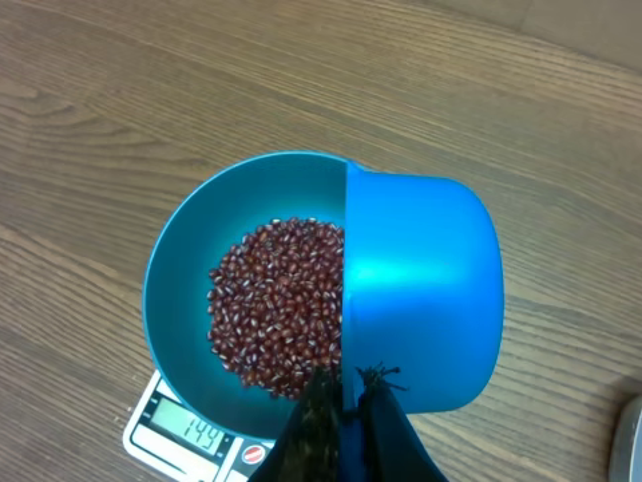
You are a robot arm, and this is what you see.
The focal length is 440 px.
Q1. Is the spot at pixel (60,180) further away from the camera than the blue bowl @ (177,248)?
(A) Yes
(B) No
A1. A

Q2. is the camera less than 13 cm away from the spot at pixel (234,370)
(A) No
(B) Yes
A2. A

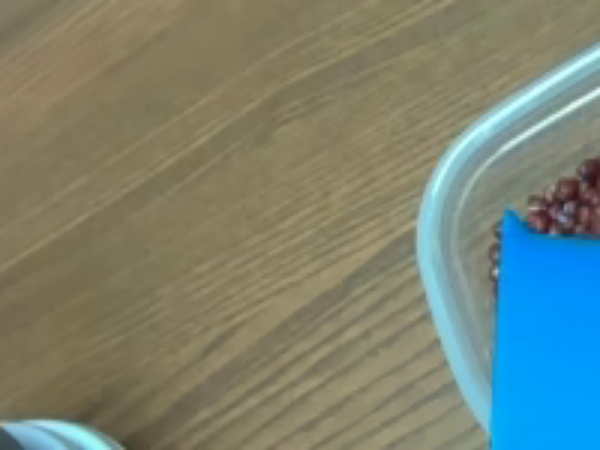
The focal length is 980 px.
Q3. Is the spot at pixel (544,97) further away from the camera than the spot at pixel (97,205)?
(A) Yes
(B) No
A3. B

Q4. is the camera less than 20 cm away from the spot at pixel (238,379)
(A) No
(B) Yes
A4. A

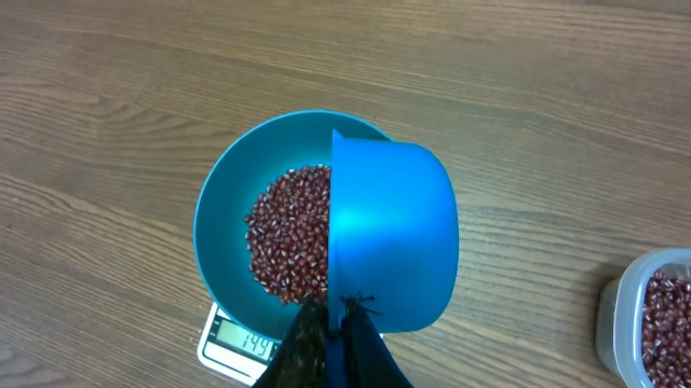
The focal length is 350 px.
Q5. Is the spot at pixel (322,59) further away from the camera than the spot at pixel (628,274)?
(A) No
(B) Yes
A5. B

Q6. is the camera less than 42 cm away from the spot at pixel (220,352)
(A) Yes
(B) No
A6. A

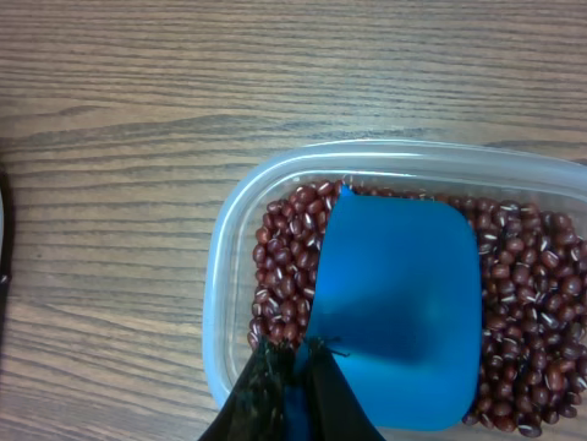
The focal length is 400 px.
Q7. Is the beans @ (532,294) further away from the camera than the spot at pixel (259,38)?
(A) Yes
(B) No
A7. B

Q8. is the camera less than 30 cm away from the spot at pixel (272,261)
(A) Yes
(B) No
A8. A

